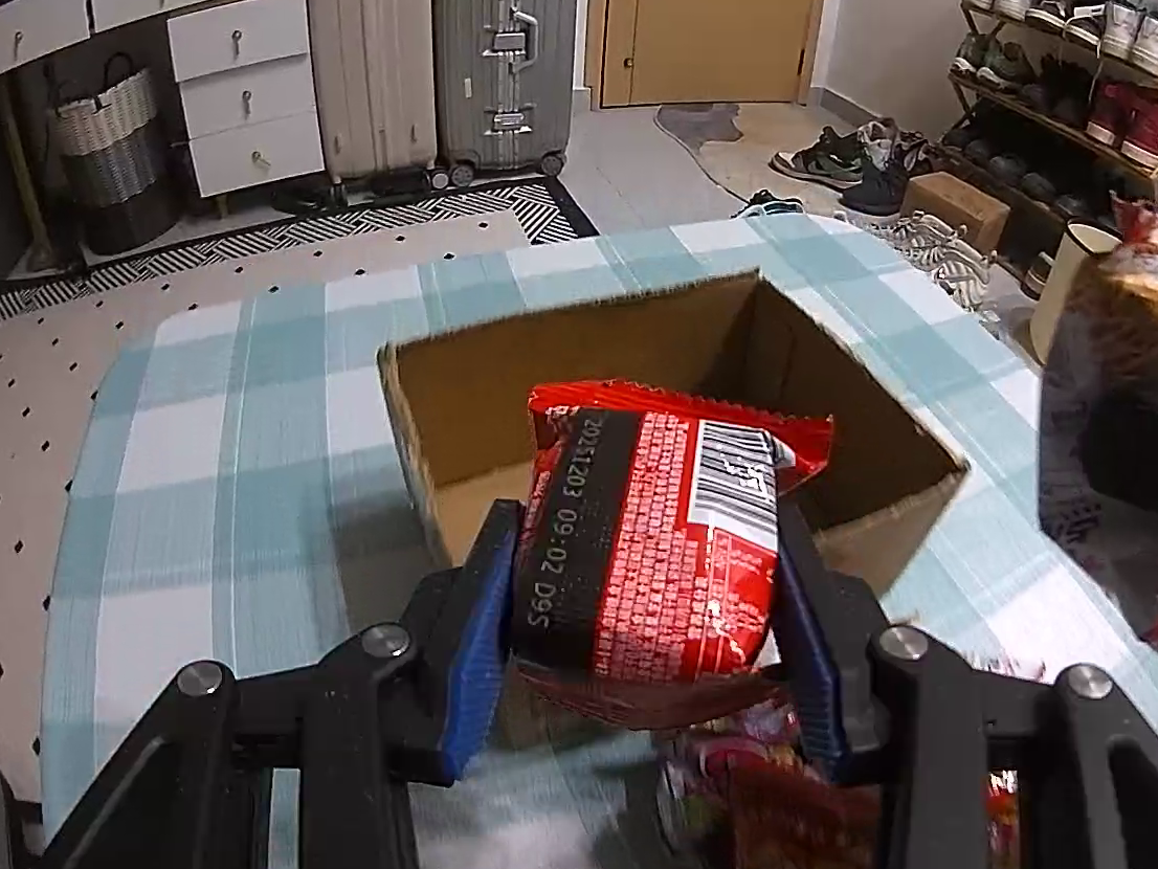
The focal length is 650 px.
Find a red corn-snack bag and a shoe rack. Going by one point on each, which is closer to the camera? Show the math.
Red corn-snack bag: at (647, 557), depth ≈ 9.6 cm
Shoe rack: at (973, 89), depth ≈ 188.2 cm
Depths: 9.6 < 188.2
Answer: red corn-snack bag
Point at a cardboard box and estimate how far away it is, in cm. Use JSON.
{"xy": [728, 335], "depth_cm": 42.5}
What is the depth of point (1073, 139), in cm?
163.9
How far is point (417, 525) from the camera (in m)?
0.385
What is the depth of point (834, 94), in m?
2.721
